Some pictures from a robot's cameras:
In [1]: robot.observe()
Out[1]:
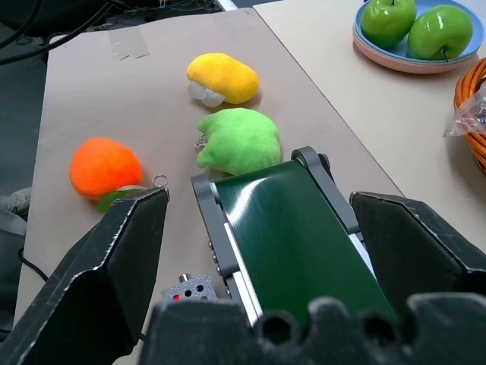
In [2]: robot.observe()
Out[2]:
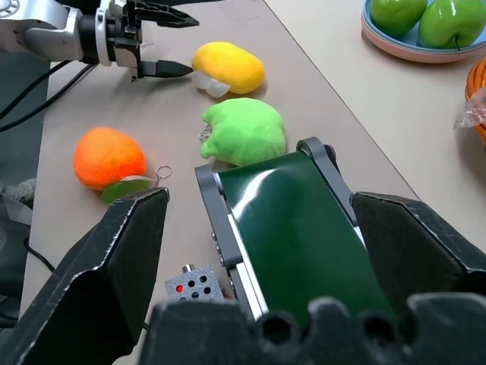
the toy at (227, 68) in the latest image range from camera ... 37.7 centimetres
